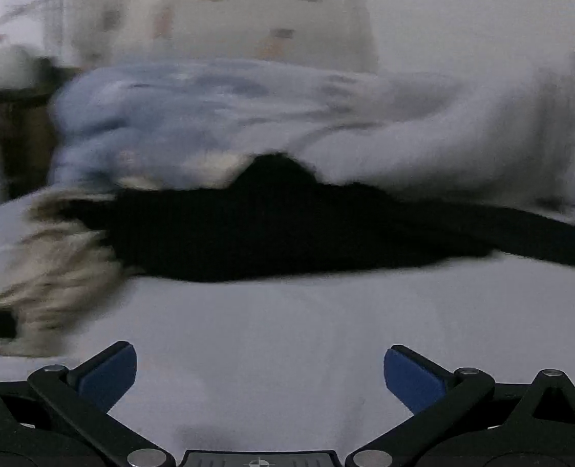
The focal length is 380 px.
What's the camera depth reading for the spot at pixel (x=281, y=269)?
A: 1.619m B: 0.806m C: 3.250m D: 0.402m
D
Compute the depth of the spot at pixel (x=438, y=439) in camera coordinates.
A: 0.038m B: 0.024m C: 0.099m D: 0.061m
D
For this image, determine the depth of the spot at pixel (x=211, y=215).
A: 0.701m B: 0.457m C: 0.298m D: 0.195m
B
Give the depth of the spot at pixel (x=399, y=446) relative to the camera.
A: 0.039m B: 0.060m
B
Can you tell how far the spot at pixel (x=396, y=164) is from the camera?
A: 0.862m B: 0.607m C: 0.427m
B
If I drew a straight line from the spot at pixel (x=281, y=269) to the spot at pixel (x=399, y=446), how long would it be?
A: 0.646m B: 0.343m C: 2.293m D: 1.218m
B
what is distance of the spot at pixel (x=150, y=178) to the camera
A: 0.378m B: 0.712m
B
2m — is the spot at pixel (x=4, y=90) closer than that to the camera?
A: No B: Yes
B
